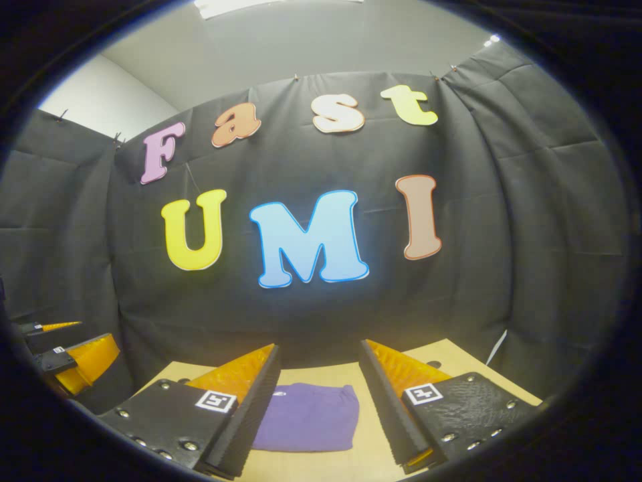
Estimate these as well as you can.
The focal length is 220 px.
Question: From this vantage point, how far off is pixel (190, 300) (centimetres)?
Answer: The depth is 65.6 cm.

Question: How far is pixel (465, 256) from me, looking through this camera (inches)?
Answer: 26.4 in or so.

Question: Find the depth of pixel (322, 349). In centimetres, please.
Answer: 65.2 cm.

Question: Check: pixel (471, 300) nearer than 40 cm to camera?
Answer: no

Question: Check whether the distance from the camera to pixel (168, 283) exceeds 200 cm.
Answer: no

